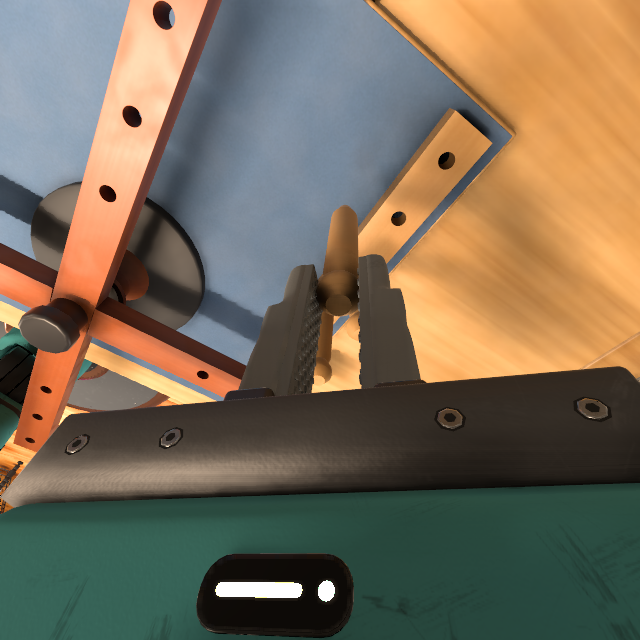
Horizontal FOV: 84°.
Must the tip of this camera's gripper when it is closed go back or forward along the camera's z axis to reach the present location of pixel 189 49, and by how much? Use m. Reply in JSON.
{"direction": "forward", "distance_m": 0.019}

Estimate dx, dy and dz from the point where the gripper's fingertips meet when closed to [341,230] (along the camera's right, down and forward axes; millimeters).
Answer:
(2, -28, 26)

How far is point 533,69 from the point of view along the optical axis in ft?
0.774

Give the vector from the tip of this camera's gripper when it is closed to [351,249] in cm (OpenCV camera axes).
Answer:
(0.6, -1.5, 1.0)

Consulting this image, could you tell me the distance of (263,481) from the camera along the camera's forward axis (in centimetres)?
5.5

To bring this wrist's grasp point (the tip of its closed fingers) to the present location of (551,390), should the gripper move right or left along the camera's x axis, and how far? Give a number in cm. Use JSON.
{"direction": "right", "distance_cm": 2.9}

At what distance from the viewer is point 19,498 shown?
0.206ft

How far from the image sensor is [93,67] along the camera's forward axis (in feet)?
0.800

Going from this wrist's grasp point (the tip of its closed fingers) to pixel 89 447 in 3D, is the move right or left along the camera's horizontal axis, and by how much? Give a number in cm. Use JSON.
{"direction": "left", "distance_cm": 5.4}

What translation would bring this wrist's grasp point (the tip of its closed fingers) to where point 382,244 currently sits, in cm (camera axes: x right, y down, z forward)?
(4.2, -4.4, 13.2)

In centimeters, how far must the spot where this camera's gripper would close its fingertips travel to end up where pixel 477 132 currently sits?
16.5

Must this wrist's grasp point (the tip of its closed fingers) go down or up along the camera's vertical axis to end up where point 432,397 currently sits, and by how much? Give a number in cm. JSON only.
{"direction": "down", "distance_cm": 3.1}

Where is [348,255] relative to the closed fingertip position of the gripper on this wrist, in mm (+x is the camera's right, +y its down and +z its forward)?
(4, -11, 4)

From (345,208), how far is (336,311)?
0.092 m

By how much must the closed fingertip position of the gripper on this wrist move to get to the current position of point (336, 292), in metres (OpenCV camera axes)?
(-0.002, 0.007, -0.018)

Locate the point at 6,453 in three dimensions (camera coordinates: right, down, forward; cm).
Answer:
(-189.0, 80.5, 212.8)

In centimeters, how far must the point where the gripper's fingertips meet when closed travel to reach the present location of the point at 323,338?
12.5

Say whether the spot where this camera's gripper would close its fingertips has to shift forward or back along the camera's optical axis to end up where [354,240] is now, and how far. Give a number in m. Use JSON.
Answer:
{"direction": "forward", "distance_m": 0.022}

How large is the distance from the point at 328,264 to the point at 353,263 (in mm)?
11
